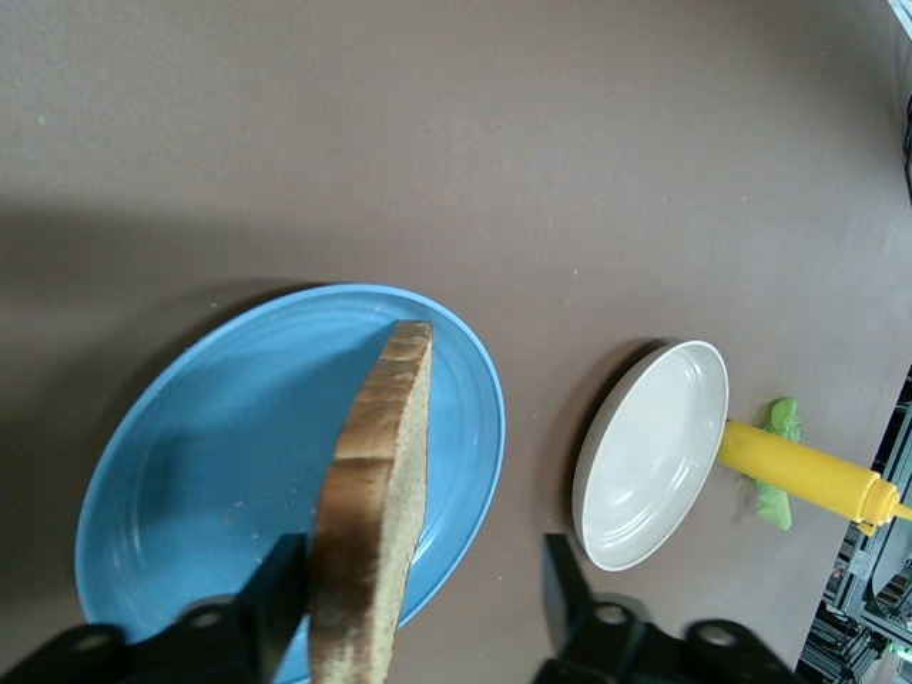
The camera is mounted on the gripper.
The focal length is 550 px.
<question>From the wrist camera, does the plate seen at (185, 469) show up left or right of the gripper? Return JSON.</question>
<answer>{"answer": "left"}</answer>
<question>From the wrist camera, does the slice seen at (375, 506) show up left or right of the gripper? Return JSON.</question>
<answer>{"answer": "left"}</answer>
<question>Tell me how much farther the gripper must advance to line up with the plate seen at (185, 469). Use centimetres. A rough figure will do. Return JSON.</question>
<answer>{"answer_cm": 6}</answer>
<question>Where along the depth axis is the slice seen at (375, 506), counting from the camera? Use centimetres. A rough figure will do. Return JSON.</question>
<answer>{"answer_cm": 14}</answer>
